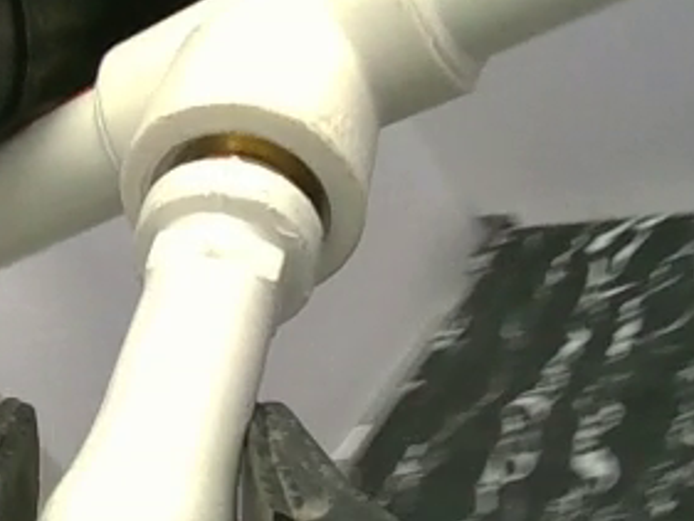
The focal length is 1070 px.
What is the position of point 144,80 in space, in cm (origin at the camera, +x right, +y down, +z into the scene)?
(-3.6, -3.1, 18.5)

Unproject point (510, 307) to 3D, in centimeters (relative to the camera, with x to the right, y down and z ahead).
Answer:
(11.3, 3.4, 79.0)

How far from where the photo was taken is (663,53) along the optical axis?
737 millimetres

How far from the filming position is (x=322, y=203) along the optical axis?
0.510 ft

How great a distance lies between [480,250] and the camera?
34.50 inches

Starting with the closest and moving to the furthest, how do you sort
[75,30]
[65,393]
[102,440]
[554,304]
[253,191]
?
[102,440], [253,191], [75,30], [65,393], [554,304]

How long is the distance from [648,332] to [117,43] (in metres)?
0.548

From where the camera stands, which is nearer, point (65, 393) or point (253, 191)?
point (253, 191)

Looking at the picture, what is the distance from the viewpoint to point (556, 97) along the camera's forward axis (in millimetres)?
805

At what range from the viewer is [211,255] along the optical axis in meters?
0.141

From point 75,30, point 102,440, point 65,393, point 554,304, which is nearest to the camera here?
point 102,440

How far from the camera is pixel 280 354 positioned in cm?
78.9

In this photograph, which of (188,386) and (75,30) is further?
(75,30)

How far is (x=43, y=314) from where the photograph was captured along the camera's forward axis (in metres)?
0.644

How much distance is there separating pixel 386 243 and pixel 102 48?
669mm

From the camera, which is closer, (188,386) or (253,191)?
(188,386)

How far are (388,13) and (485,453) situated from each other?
539 mm

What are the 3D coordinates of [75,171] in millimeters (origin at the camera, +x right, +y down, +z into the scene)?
(-52, -17, 199)

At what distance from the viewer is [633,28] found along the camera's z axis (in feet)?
2.414

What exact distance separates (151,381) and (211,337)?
0.010m

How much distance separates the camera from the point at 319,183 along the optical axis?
0.155 metres

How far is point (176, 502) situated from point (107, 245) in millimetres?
586

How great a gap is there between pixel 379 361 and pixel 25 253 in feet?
2.145
